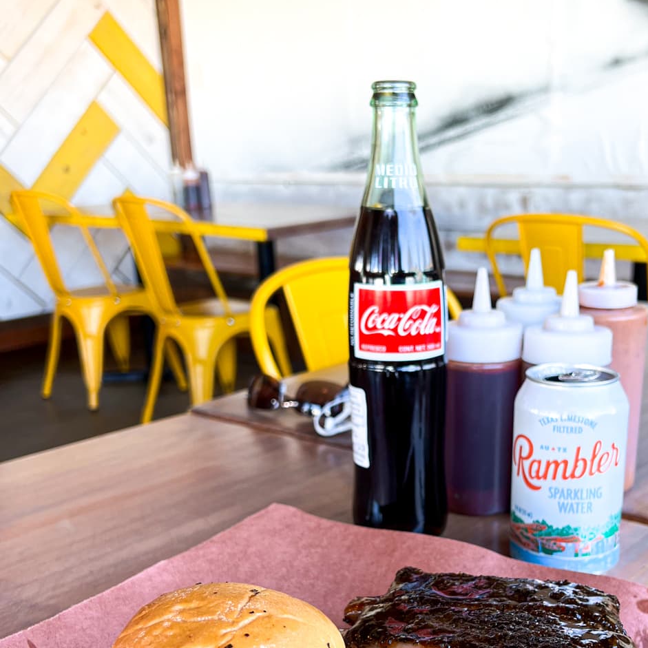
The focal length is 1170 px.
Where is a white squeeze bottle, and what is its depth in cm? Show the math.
Position in the image: (481, 405)
Edge pixels: (476, 513), (485, 268)
Span in pixels = √((485 - 476)² + (513 - 268)²) = 245 px
True span ≈ 16.7 cm
Depth = focal length · true span / span in pixels = 1170 · 16.7 / 245 = 79.8 cm
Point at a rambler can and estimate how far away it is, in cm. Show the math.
Position in the image: (567, 466)
Edge pixels: (565, 568), (572, 365)
Span in pixels = √((572 - 565)² + (568 - 365)²) = 203 px
True span ≈ 12.2 cm
Depth = focal length · true span / span in pixels = 1170 · 12.2 / 203 = 70.3 cm
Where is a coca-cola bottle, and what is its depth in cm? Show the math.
Position in the image: (396, 333)
Edge pixels: (392, 82), (399, 528)
Span in pixels = √((399 - 392)² + (528 - 82)²) = 446 px
True span ≈ 28.3 cm
Depth = focal length · true span / span in pixels = 1170 · 28.3 / 446 = 74.2 cm
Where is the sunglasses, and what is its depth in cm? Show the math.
Position in the image: (304, 400)
Edge pixels: (251, 386), (350, 414)
Span in pixels = √((350 - 251)² + (414 - 386)²) = 103 px
True span ≈ 9.3 cm
Depth = focal length · true span / span in pixels = 1170 · 9.3 / 103 = 105.6 cm
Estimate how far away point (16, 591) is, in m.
0.74
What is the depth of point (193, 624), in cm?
57.5
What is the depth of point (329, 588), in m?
0.74
